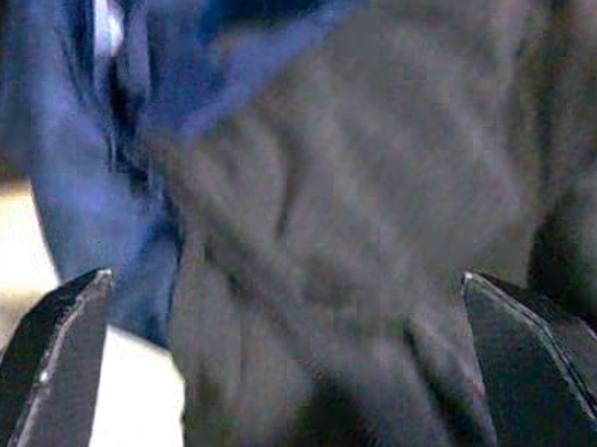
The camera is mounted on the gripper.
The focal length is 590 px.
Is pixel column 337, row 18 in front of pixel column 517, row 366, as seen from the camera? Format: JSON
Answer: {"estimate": false}
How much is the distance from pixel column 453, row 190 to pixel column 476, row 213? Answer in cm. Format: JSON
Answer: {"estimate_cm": 1.2}
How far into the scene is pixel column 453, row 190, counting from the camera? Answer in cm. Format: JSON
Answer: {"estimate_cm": 22.0}
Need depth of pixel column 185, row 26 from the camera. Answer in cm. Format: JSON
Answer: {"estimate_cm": 24.8}
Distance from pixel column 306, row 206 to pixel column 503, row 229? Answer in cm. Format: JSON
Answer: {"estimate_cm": 7.0}
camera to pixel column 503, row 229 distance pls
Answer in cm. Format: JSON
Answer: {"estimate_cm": 21.6}
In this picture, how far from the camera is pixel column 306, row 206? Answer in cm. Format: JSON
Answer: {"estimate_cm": 20.8}
